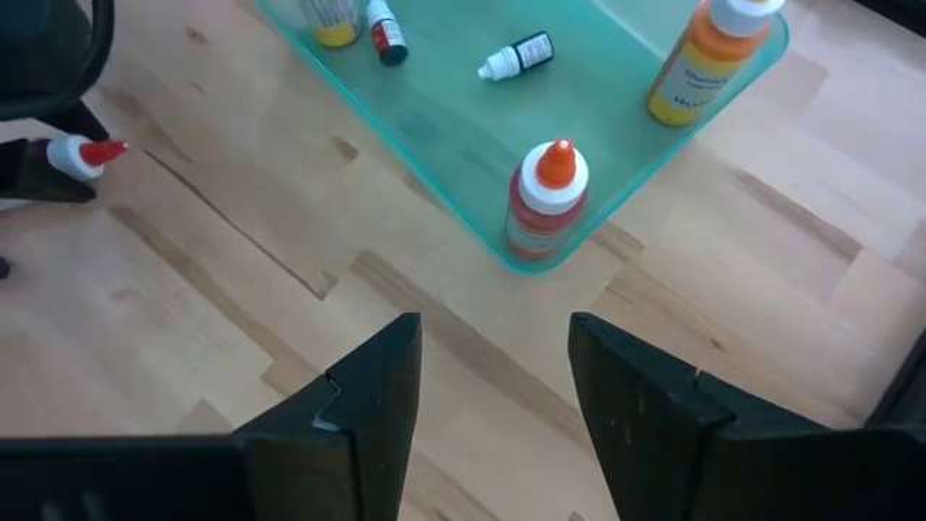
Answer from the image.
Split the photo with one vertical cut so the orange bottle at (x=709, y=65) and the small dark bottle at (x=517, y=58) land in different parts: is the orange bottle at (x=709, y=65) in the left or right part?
Right.
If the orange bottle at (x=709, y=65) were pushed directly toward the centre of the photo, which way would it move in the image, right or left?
Left.
